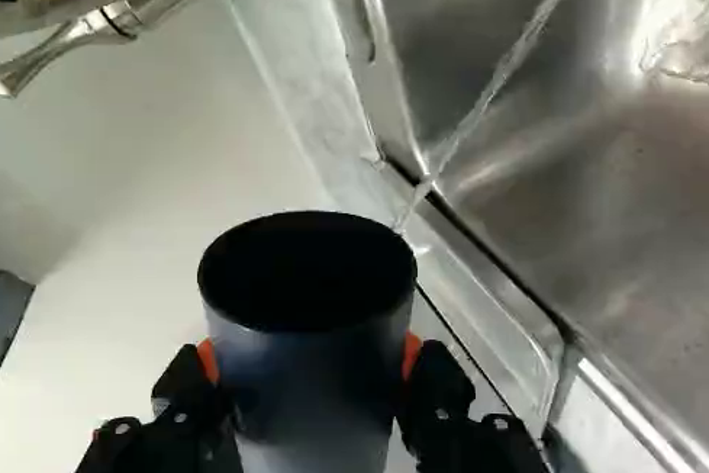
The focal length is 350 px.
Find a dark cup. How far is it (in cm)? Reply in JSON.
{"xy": [306, 290], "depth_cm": 17.6}
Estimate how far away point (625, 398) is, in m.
0.222
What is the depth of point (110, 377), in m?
0.674
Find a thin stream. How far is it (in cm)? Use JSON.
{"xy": [519, 51], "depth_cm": 29.7}
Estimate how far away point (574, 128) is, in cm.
31.6
